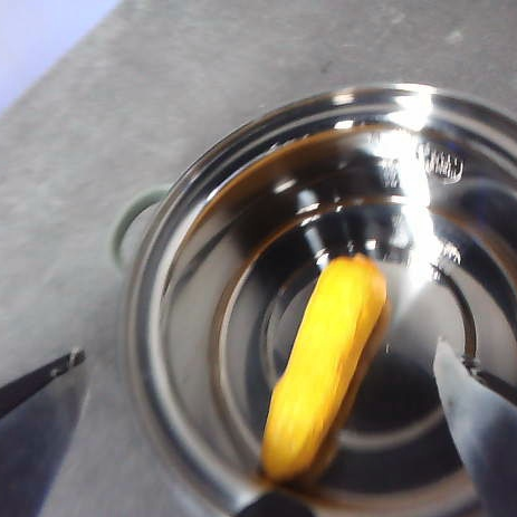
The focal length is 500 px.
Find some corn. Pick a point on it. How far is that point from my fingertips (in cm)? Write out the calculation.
Where the fingertips would meet: at (266, 363), depth ≈ 13.4 cm
Corn: at (331, 357), depth ≈ 27.9 cm
Forward = object depth - fingertip depth = 27.9 - 13.4 = 14.5 cm
Right of the fingertips ≈ 3.6 cm
Down from the fingertips ≈ 2.5 cm
Total distance = sqrt(forward^2 + right^2 + down^2) = sqrt(14.5^2 + 3.6^2 + 2.5^2) = 15.1 cm
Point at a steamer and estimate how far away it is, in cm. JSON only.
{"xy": [181, 269], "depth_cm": 29.8}
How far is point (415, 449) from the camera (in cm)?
29.3
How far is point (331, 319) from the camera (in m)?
0.286
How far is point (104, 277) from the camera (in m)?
0.459
